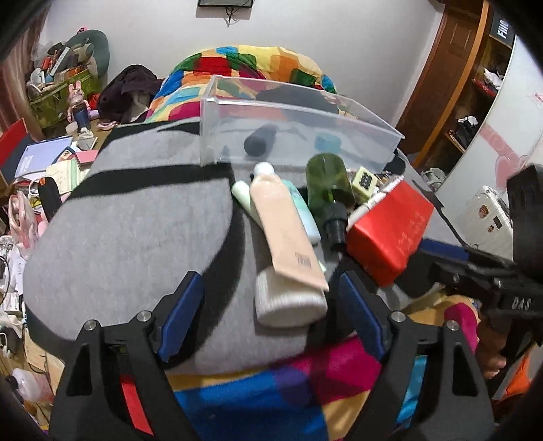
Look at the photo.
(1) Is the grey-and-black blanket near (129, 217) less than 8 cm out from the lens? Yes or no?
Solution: No
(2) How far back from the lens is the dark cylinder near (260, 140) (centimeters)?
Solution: 21.1 cm
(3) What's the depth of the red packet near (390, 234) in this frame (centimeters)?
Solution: 15.0 cm
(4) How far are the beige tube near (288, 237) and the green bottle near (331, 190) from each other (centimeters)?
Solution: 7.4 cm
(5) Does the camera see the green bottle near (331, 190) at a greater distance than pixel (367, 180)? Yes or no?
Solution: No
